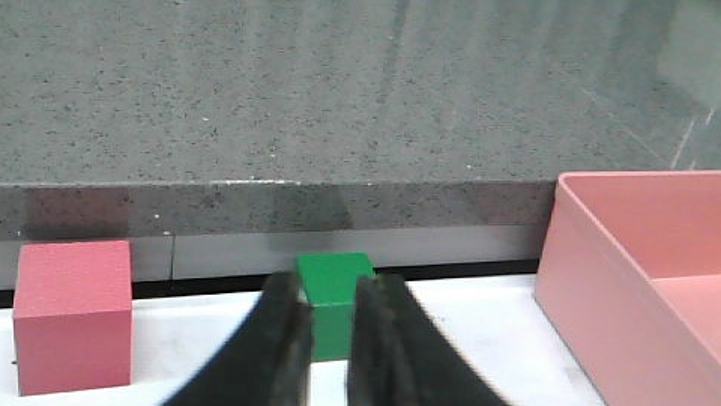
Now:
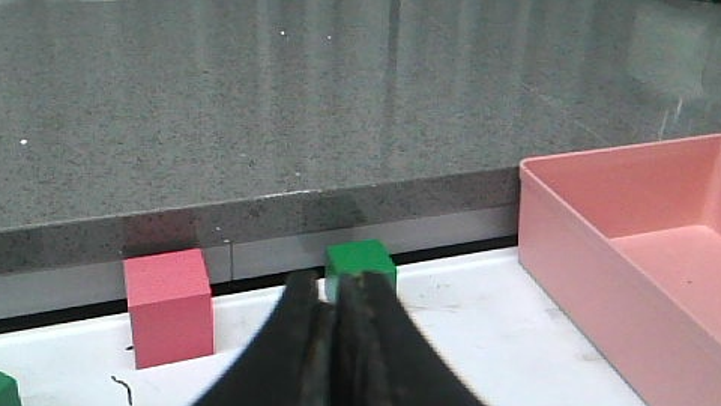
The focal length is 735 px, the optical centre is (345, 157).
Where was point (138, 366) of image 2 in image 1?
[22, 392]
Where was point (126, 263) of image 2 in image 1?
[23, 251]
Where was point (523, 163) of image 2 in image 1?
[562, 177]
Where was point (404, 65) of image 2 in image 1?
[420, 28]
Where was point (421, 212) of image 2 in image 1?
[423, 223]
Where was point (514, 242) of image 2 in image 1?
[531, 270]
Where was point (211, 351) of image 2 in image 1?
[125, 379]
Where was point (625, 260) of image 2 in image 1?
[699, 342]
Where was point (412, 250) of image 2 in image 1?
[403, 265]
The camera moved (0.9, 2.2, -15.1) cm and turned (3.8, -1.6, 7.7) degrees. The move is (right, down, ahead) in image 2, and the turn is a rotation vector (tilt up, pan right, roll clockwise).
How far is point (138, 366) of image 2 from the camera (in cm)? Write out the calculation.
Same point in image 1: (22, 392)
Lens distortion: small
Corrected for the turn = (22, 392) rotated by (-3.8, 1.6, -7.7) degrees = (76, 485)
Parallax in y = 485 - 366 = 119 px
Pixels from centre = 485 - 157 = 328 px
Depth = (focal length * move down - pixels from centre * move ahead) / parallax = (735 * 2.2 - 328 * (-15.1)) / 119 = (1617 - (-4952.8)) / 119 = 6569.8 / 119 = 55.2 cm
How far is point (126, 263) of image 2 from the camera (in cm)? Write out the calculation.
Same point in image 1: (23, 251)
Lens distortion: small
Corrected for the turn = (23, 251) rotated by (-3.8, 1.6, -7.7) degrees = (62, 341)
Parallax in y = 341 - 263 = 78 px
Pixels from centre = 341 - 157 = 184 px
Depth = (focal length * move down - pixels from centre * move ahead) / parallax = (735 * 2.2 - 184 * (-15.1)) / 78 = (1617 - (-2778.4)) / 78 = 4395.4 / 78 = 56.4 cm
